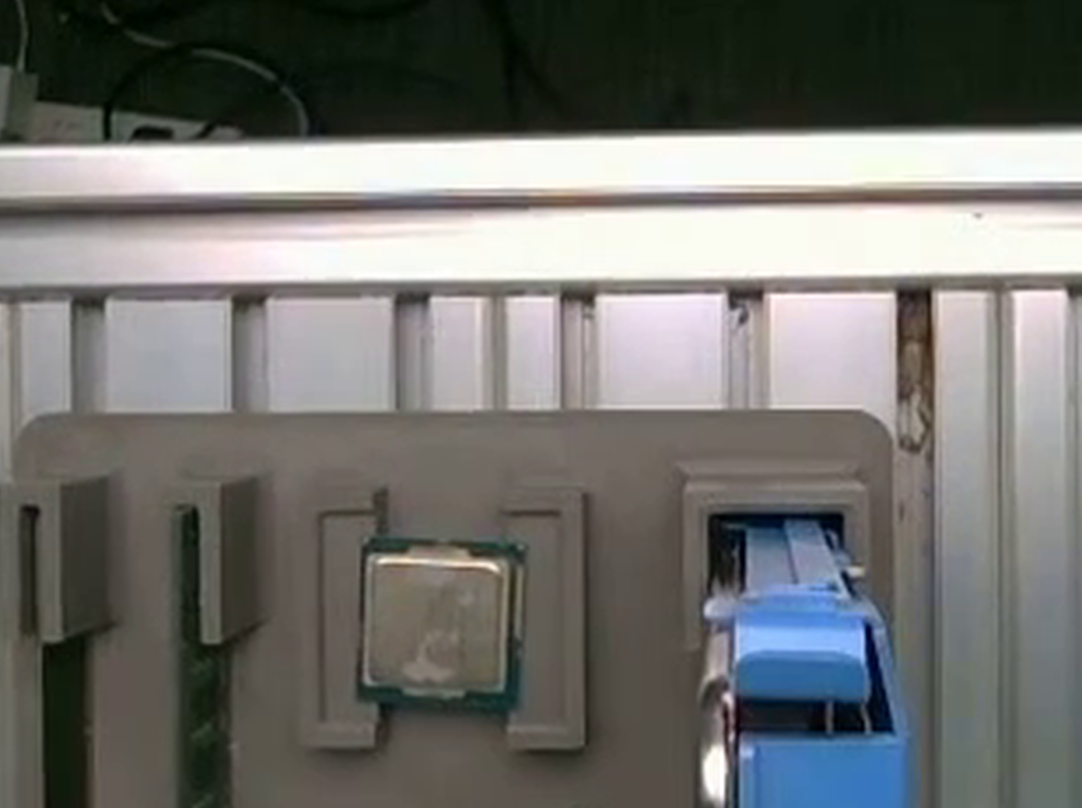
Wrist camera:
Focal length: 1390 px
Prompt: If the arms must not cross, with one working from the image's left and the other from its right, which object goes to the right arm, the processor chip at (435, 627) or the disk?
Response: the disk

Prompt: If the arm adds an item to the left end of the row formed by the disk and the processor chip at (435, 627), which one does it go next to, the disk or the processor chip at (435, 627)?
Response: the processor chip

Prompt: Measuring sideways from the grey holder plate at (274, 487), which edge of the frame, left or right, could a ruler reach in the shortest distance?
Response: left

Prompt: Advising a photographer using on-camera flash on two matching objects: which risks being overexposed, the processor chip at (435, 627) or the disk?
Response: the disk

